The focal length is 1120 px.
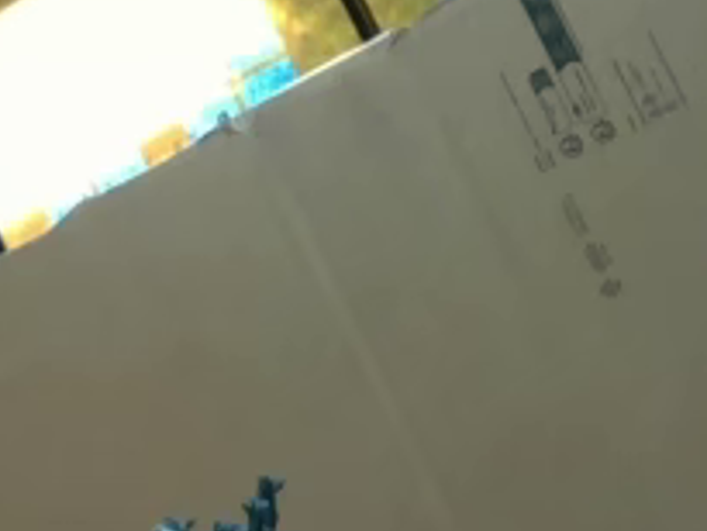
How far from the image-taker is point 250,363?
35.84 inches

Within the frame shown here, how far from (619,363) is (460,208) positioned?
15.6cm

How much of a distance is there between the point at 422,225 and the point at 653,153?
0.172 meters

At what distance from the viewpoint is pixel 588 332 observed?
824 mm

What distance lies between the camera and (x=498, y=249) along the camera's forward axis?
0.832 m

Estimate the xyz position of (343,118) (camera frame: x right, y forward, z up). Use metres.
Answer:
(-0.009, 0.848, 0.112)

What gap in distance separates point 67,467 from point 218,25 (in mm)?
1849

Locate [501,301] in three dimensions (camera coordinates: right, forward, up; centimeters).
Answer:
(10.6, 83.8, -2.5)

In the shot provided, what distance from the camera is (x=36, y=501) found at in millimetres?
1004

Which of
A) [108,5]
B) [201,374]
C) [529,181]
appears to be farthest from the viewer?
[108,5]

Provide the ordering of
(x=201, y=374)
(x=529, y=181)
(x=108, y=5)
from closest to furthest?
(x=529, y=181) < (x=201, y=374) < (x=108, y=5)

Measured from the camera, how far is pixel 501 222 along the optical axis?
827mm

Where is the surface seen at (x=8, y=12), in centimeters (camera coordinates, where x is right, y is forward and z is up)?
(-90.0, 281.2, 66.1)

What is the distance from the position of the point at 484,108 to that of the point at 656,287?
0.567 ft

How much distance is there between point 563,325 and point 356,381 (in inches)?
6.52

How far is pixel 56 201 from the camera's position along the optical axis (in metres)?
2.866

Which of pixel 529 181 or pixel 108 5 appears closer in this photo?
pixel 529 181

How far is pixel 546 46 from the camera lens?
0.792 metres

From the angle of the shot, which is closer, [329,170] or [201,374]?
[329,170]

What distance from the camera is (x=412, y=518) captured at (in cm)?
89.2

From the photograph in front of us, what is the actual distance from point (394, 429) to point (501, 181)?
211 mm

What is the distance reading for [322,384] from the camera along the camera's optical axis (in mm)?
894
